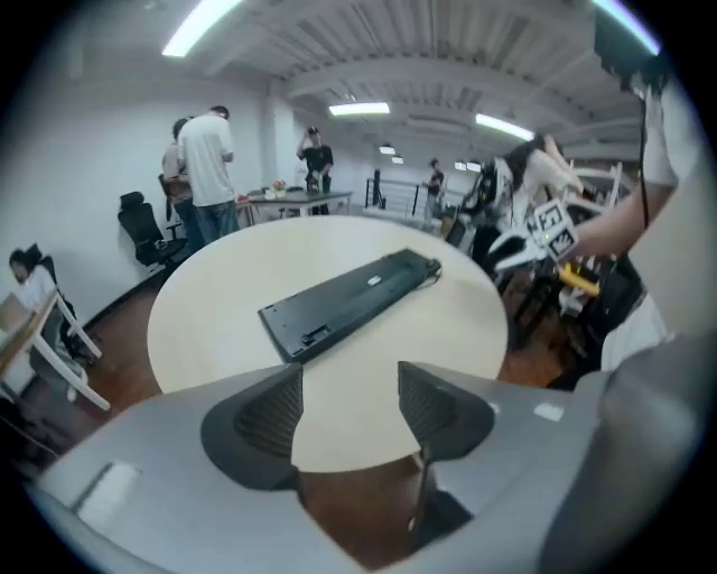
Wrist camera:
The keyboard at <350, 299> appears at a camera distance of 28.4 cm.
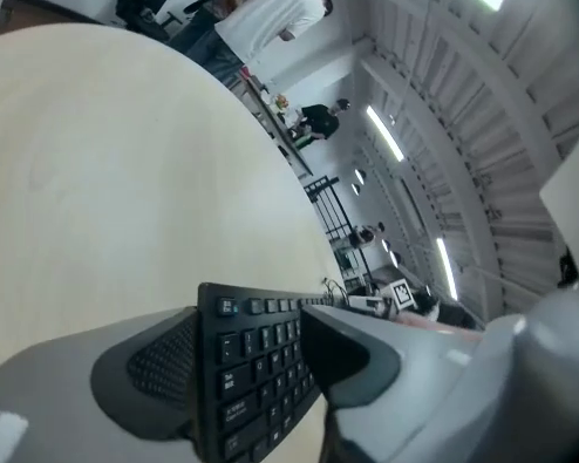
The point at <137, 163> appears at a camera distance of 9.7 cm.
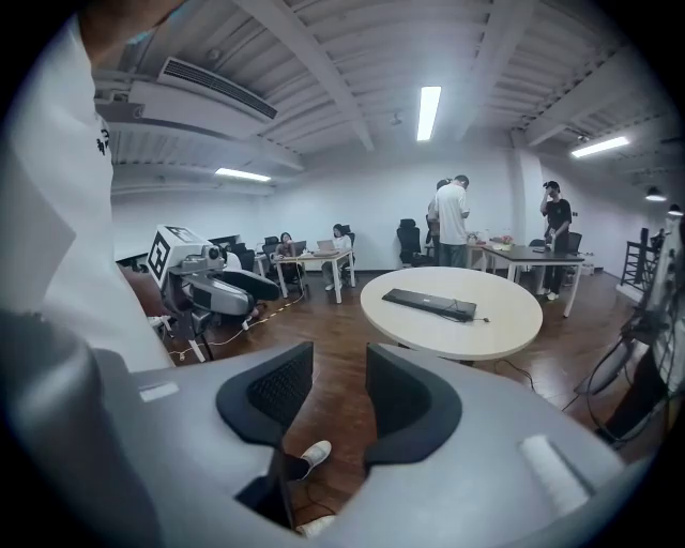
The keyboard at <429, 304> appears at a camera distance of 65.3 cm.
